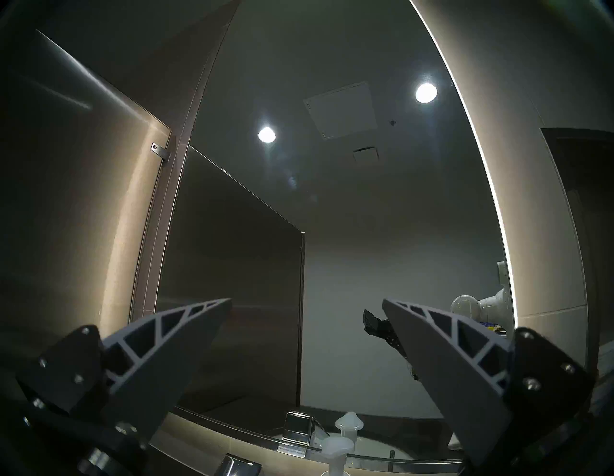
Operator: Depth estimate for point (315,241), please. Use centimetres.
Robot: Close to 235.6 cm.
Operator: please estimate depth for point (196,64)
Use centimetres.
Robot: Looks like 75.4 cm.
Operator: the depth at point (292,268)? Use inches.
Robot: I'd say 55.6 in.
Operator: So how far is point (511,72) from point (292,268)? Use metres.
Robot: Estimated: 1.278 m.
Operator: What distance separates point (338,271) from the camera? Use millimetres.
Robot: I'd say 2192 mm.
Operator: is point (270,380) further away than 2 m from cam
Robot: No
